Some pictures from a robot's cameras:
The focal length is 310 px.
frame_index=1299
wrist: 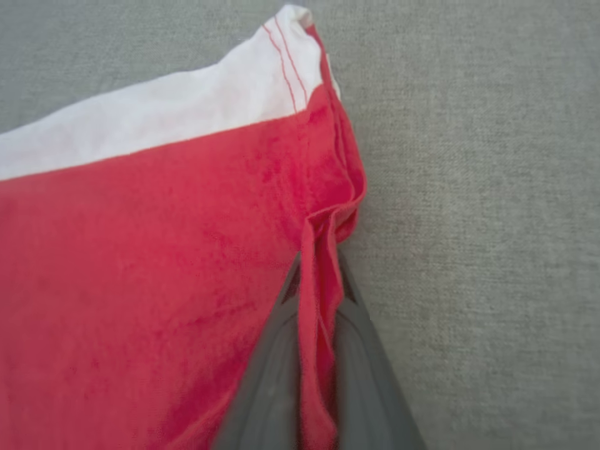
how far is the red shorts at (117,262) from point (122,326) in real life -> about 0.021 metres
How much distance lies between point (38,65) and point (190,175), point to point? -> about 0.123 metres
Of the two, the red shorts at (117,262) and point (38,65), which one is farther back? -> point (38,65)
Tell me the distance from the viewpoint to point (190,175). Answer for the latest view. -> about 0.113 metres
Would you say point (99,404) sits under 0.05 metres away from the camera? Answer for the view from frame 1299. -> no
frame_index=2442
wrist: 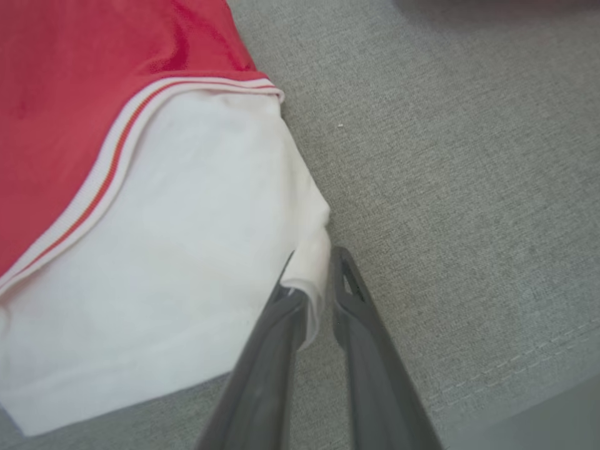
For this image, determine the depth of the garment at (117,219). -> about 0.139 metres
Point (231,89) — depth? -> about 0.144 metres
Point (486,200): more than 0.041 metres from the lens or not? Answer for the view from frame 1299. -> yes
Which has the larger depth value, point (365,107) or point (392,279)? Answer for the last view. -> point (365,107)
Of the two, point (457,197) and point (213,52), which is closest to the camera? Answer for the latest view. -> point (457,197)
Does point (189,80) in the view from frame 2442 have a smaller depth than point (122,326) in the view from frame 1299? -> no
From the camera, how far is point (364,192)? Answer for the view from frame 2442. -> about 0.131 metres
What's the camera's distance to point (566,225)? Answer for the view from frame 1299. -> about 0.081 metres
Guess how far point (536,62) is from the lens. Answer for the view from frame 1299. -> about 0.100 metres
